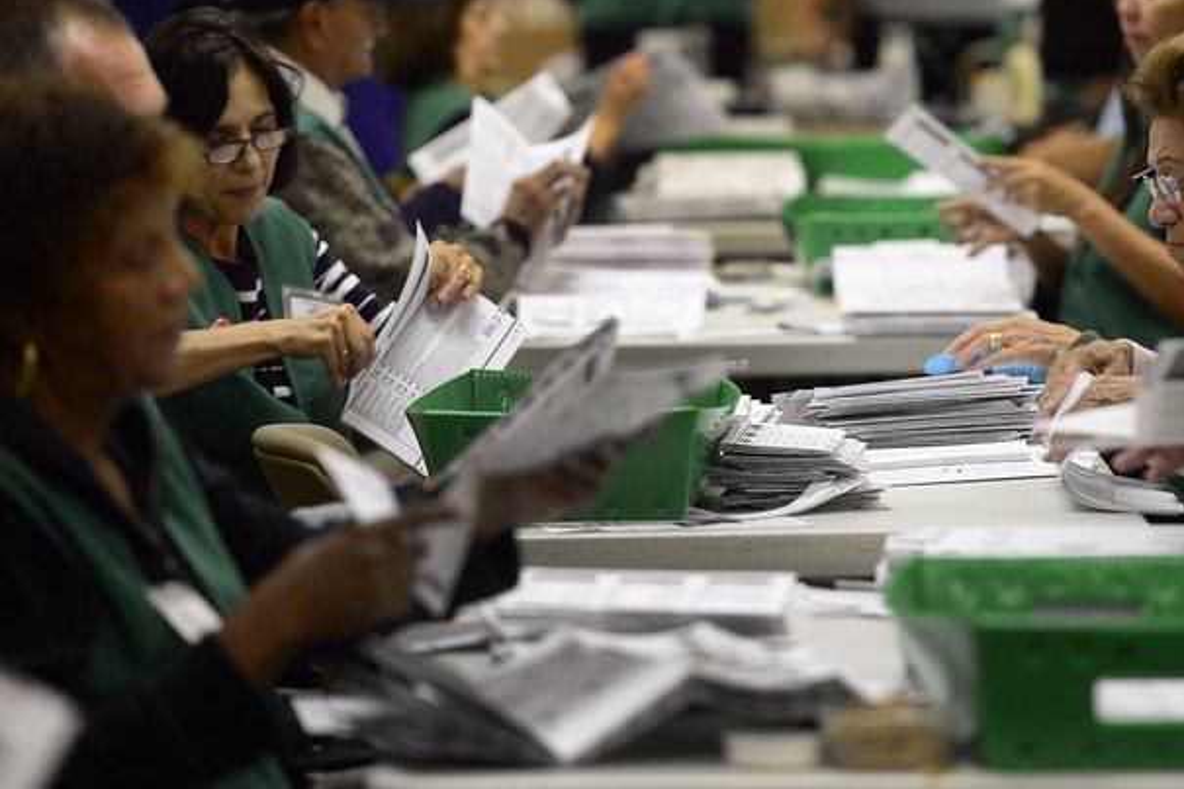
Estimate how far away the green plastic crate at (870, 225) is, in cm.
875.0
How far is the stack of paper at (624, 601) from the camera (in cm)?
425.8
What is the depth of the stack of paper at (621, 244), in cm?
884.4
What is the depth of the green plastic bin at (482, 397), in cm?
511.7
